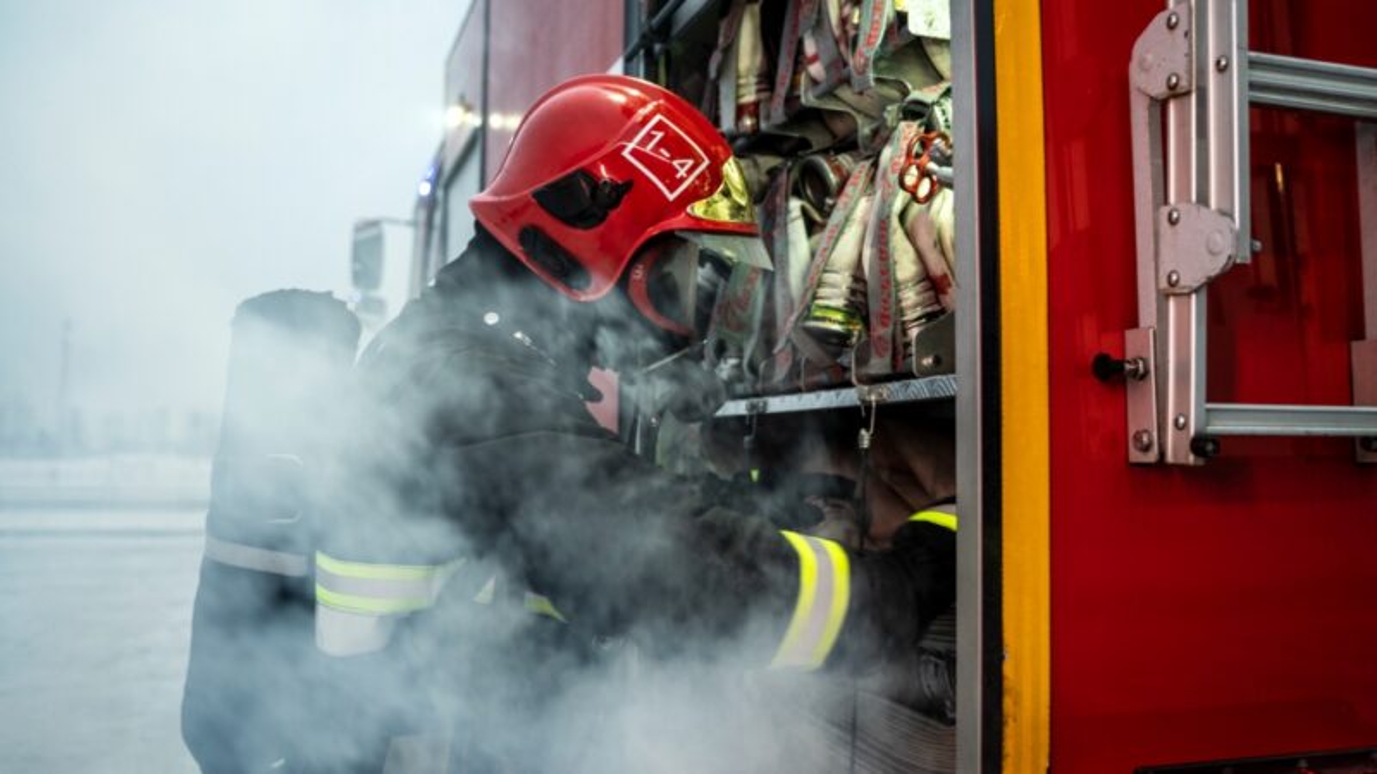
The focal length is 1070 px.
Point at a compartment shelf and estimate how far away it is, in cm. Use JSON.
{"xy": [845, 398], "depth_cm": 128.7}
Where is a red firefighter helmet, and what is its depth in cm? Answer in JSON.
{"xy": [610, 183], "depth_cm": 121.3}
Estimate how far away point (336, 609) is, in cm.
102.4
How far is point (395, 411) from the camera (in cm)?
103.1
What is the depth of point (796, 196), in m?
1.576
